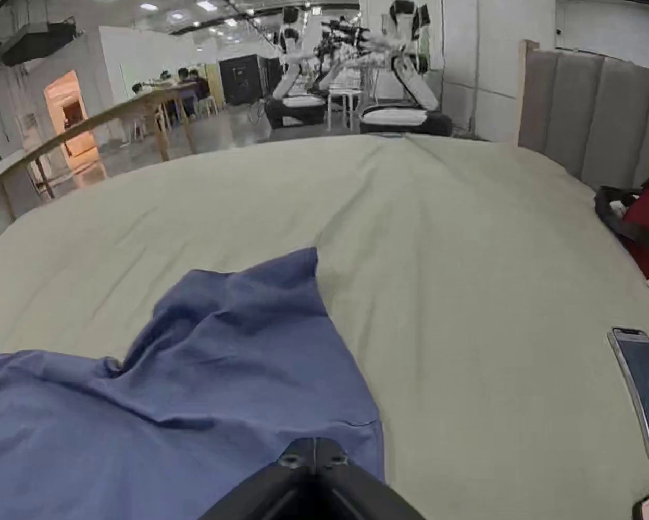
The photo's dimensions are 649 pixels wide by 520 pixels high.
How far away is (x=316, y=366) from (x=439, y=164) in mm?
552

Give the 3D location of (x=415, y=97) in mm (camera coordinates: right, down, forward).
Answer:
(700, -1291, 2069)

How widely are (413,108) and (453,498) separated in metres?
2.454

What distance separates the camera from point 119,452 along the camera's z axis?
130 mm

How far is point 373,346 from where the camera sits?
0.214 m

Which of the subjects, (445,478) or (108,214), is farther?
(108,214)

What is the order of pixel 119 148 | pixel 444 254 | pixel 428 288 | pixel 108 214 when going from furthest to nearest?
pixel 119 148
pixel 108 214
pixel 444 254
pixel 428 288

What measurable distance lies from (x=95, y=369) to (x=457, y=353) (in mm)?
302

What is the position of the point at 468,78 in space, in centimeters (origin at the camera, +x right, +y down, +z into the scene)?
(148.4, -196.9, 255.7)

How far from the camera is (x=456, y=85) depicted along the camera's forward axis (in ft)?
9.251

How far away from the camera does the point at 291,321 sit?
21.3cm

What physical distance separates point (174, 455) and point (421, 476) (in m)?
0.148

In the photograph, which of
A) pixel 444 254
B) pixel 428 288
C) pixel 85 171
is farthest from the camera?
pixel 85 171

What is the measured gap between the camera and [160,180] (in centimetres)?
67.8

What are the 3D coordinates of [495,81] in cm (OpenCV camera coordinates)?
(154.6, -171.5, 216.4)

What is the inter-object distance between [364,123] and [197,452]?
7.855 ft

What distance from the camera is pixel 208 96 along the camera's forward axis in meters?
5.899

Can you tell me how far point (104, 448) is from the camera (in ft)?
0.428

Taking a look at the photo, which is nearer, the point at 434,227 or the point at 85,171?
the point at 434,227

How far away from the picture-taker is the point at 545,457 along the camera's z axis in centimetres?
12.7

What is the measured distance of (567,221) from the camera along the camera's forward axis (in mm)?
384

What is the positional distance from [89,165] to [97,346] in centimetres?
697.8
